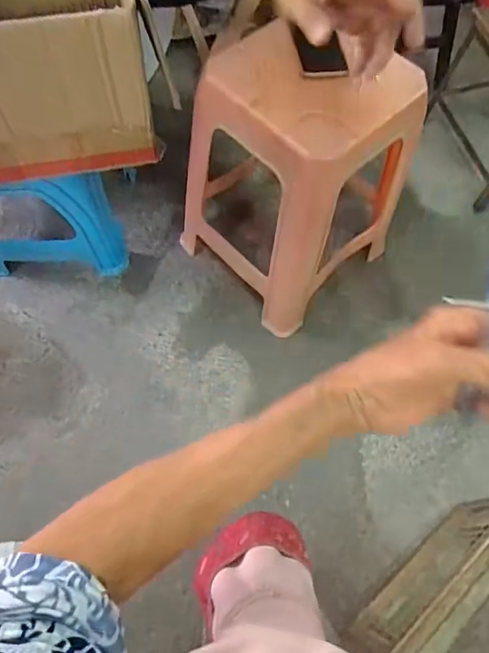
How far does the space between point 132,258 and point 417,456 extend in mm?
814

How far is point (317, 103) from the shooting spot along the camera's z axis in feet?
2.33

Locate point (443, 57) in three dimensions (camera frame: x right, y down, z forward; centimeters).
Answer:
(59.2, -80.0, 138.5)

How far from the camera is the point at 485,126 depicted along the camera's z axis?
4.511ft

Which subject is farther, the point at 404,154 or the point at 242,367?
the point at 242,367

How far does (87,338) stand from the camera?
1057 mm

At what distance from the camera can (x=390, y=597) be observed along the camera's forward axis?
0.85 meters

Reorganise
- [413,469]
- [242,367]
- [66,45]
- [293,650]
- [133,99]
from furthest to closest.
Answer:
[242,367] > [413,469] > [133,99] > [66,45] > [293,650]

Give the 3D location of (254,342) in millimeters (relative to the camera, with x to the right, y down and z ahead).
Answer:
(25, 43, 1228)

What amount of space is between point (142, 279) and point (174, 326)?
207 millimetres

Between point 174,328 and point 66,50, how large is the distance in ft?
2.00

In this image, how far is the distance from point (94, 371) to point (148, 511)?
0.83 metres

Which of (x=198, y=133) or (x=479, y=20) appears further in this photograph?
(x=479, y=20)

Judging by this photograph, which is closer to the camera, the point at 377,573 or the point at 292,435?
the point at 292,435

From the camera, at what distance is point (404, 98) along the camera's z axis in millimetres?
746

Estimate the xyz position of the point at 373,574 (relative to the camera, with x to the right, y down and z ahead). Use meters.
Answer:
(0.239, 0.460, 0.861)

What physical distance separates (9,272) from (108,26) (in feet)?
2.25

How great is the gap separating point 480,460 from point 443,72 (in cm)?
114.0

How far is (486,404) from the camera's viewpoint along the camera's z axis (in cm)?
28.3

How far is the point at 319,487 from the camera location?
93.8 centimetres

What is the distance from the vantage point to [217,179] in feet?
3.59

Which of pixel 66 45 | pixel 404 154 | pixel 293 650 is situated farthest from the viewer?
pixel 404 154

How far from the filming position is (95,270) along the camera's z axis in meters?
1.17
